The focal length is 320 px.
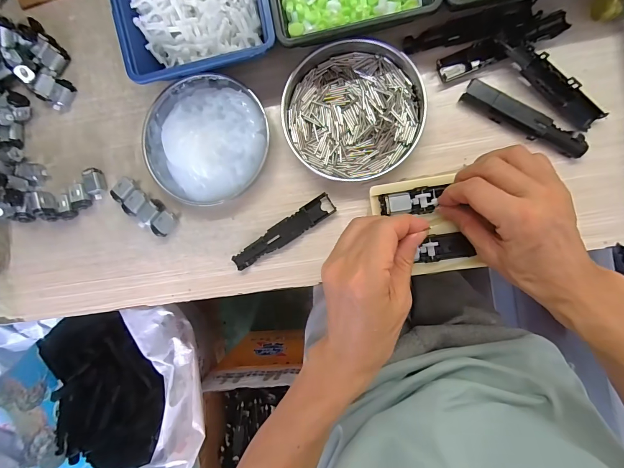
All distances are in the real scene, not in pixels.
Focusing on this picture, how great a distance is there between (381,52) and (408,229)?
0.636 ft

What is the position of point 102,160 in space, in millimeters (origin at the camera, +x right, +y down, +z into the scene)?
(-238, -83, 368)

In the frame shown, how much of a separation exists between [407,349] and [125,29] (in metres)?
0.447

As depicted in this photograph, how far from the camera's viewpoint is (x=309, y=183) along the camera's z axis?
33.7cm

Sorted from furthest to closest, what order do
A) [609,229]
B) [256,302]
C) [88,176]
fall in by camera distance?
[256,302], [88,176], [609,229]

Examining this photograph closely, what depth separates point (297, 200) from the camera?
336mm

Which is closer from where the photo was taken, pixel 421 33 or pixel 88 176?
pixel 421 33

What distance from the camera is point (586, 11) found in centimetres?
30.5

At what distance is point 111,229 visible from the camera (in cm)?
36.5

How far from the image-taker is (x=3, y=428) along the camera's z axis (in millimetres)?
507

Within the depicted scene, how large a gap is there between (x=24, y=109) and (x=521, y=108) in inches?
20.72

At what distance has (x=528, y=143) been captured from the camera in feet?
1.023

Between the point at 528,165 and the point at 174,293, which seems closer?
the point at 528,165

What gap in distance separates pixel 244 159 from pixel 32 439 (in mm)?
720

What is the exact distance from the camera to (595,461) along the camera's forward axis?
26.8cm

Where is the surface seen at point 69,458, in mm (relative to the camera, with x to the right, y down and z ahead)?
(-472, 437, 631)

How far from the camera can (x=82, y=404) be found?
2.167 feet

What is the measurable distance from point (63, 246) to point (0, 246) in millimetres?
81

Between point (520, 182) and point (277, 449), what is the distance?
287 millimetres

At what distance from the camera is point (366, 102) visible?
0.323m

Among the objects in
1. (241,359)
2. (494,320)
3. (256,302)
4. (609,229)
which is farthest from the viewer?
(256,302)

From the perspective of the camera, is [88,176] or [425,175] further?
[88,176]

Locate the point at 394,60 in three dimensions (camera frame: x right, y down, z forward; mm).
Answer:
(80, -170, 317)
